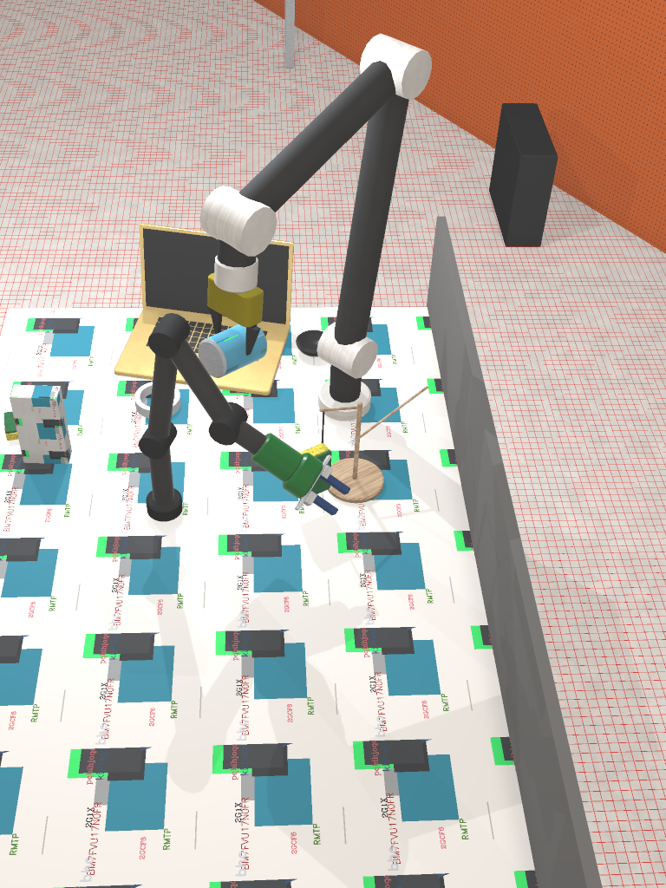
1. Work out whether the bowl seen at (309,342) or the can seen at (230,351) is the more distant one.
The bowl sits farther back.
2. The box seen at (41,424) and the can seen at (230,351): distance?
1.6 feet
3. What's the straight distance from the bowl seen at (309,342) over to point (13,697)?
It's about 3.6 feet.
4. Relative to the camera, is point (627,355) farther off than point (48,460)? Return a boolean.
True
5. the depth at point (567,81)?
I'd estimate 13.9 feet.
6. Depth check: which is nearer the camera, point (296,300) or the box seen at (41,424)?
The box seen at (41,424) sits closer.
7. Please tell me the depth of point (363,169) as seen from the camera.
Estimated at 6.9 feet.
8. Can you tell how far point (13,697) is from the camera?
About 6.2 feet from the camera.
